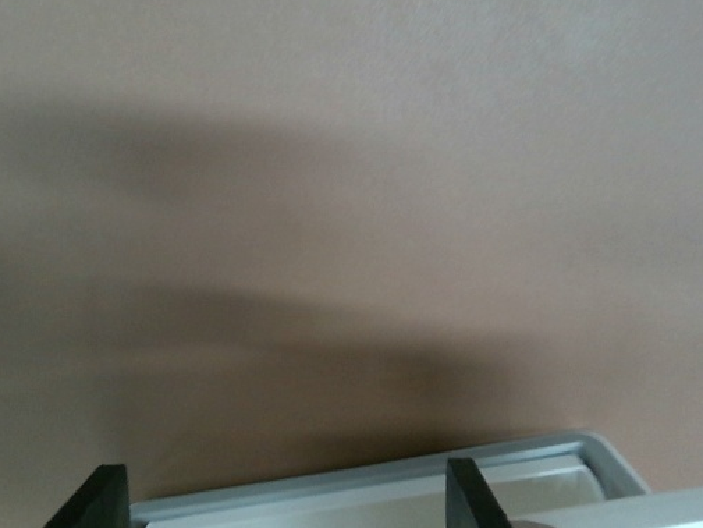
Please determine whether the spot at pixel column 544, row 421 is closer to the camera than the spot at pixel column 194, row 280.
Nope.
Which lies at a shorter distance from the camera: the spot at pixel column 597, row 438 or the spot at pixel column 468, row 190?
The spot at pixel column 468, row 190.
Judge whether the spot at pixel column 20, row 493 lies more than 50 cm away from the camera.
Nope.
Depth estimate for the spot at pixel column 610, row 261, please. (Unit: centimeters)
~28.2 cm.
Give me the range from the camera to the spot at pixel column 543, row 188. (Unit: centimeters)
~26.6 cm.
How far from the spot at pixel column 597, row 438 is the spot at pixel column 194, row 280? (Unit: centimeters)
~24.0 cm.
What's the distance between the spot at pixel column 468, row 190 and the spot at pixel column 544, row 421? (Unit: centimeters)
~14.7 cm.
